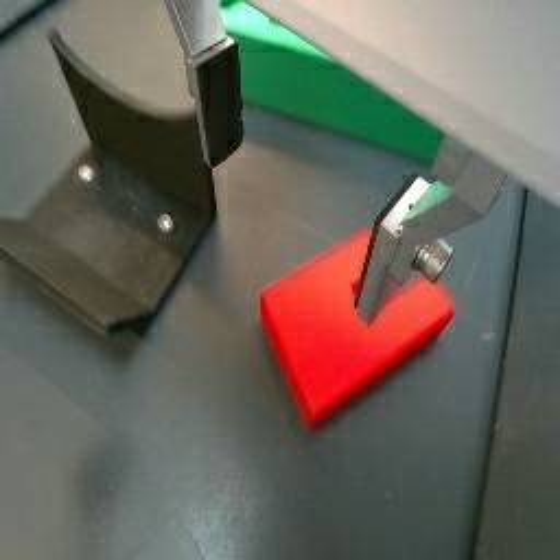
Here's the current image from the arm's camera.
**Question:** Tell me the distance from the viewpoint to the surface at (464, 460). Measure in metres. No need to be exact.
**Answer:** 0.19 m

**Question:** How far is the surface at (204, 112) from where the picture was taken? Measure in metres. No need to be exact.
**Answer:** 0.16 m

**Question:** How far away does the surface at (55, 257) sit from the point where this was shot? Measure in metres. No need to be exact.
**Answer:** 0.22 m

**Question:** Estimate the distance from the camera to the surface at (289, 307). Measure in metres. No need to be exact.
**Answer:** 0.20 m

